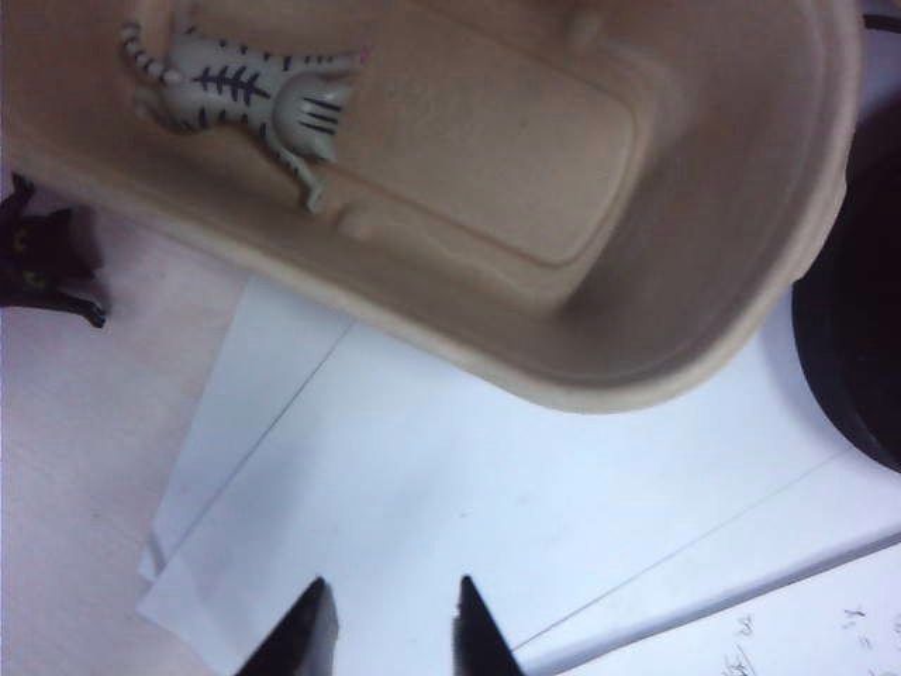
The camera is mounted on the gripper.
To grab the box near (675, 380), do I steer left or right?
Right.
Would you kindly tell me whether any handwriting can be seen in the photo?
Yes, there is some.
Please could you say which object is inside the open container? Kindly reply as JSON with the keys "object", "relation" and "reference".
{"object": "grey striped cat figurine", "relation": "in", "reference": "brown container"}
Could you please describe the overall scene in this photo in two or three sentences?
A brown, rounded container holding a grey striped cat figurine sits at the top of a pale work surface, partly over some white sheets of paper. A black figurine with yellow-green eyes is at the left edge, and a large dark object with a curved edge is at the right. The two dark tips of a gripper show at the bottom, and there is some handwriting on paper in the lower right corner.
side-to-side offset of the black doll near (34, 252) from fingertips
Left 10.5 cm.
With a tolerance of 4 cm, is the gripper pointed at the striped doll near (247, 85)? Write 1 for yes and 0 for no.
0
